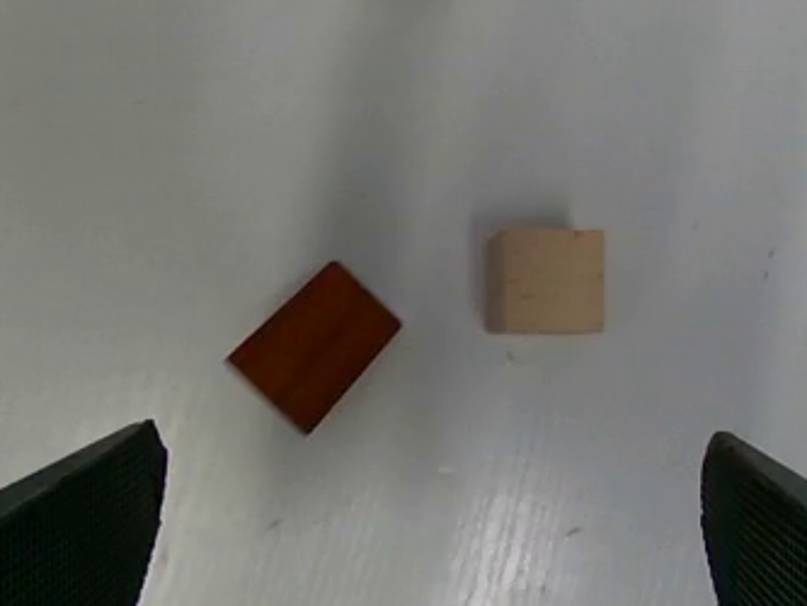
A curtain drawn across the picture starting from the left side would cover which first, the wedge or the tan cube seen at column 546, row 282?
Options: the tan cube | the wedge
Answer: the wedge
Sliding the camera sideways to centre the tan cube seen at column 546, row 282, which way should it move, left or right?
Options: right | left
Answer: right
